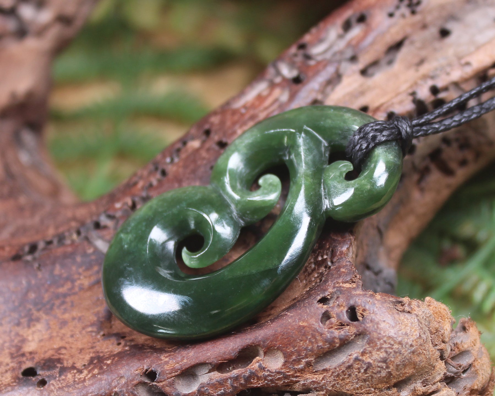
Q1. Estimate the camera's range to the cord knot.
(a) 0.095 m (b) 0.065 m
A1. a

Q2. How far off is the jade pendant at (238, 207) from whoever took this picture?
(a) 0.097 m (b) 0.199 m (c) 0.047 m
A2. a

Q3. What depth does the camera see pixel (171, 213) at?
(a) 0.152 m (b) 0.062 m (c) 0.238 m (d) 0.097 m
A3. d

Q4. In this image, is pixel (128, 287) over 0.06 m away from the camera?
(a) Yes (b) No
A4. a

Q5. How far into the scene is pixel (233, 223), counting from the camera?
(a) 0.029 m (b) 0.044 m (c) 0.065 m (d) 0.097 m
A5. d

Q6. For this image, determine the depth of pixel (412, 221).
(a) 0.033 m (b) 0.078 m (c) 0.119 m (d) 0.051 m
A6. c

